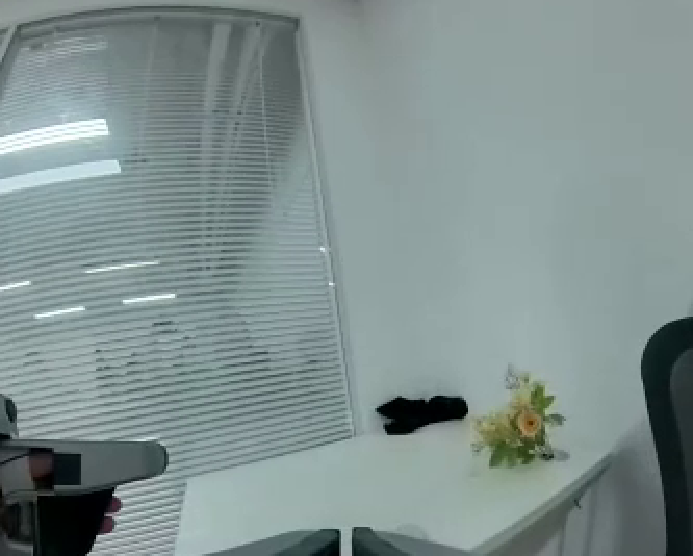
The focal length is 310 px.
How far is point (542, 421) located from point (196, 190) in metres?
1.022

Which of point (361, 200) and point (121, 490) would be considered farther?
point (361, 200)

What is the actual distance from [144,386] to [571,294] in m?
1.042

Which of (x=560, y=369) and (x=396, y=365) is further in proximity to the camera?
(x=396, y=365)

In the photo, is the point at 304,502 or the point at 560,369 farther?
the point at 560,369

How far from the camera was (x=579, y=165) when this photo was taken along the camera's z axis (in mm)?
591

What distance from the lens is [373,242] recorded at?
3.437 ft

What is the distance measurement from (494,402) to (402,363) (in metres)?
0.317

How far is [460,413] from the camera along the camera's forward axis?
0.859m

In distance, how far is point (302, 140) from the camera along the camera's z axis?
1.087 m

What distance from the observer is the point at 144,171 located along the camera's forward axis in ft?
2.785

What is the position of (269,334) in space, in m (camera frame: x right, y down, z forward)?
(-0.219, 0.153, 0.871)

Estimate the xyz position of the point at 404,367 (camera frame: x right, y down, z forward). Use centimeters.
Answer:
(19.0, 28.3, 97.7)

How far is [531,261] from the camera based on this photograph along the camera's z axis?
0.697 m

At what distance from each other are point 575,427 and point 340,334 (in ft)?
2.221

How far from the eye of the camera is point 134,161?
0.844 meters

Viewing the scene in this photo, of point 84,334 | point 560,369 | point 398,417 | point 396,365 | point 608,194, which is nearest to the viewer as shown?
point 608,194

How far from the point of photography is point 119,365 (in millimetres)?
689

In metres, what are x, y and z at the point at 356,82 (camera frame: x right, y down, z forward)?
(0.038, -0.764, 1.208)

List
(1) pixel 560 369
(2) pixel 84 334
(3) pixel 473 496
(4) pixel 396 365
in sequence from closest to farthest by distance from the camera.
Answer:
(3) pixel 473 496
(1) pixel 560 369
(2) pixel 84 334
(4) pixel 396 365

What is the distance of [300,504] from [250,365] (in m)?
0.439

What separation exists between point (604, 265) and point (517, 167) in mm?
315

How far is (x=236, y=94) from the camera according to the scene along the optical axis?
103.5 centimetres
